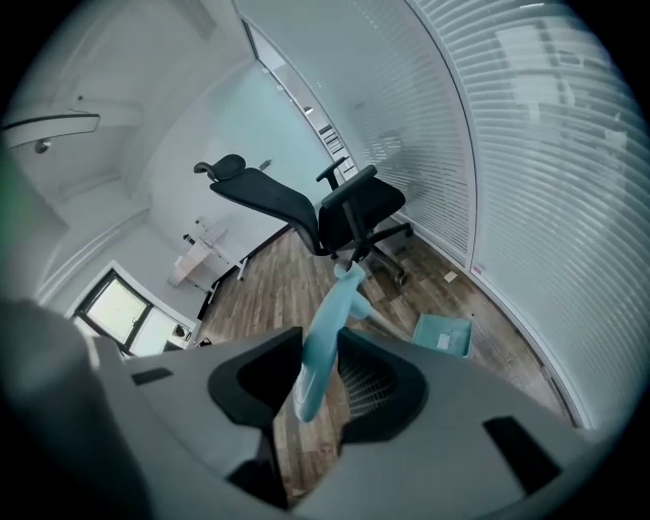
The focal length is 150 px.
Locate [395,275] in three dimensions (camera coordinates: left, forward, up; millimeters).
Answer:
(-413, 846, -123)

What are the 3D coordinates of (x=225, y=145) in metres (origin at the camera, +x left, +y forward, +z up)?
(1.423, 1.692, 1.567)

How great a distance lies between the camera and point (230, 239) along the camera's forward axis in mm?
2464

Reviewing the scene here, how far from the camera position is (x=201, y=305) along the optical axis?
7.795 ft

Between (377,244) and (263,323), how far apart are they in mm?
1217

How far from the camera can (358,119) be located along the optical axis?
2.439ft

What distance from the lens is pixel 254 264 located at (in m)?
2.429

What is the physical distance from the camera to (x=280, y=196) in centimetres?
78.5

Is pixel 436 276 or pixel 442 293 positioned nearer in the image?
pixel 442 293

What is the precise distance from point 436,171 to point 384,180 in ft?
1.789

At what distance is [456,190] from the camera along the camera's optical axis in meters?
0.469

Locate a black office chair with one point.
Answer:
(334,208)

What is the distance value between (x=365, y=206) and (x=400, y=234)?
557 mm

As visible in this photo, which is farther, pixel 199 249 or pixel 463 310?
pixel 199 249

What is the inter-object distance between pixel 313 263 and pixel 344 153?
1.994 meters

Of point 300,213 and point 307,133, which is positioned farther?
point 307,133

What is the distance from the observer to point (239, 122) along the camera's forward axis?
61.46 inches

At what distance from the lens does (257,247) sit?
2.650 m
